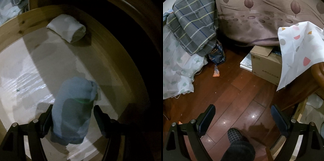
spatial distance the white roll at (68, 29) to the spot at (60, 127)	18.7 cm
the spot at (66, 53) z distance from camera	16.8 cm
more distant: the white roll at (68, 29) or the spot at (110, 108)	The spot at (110, 108)
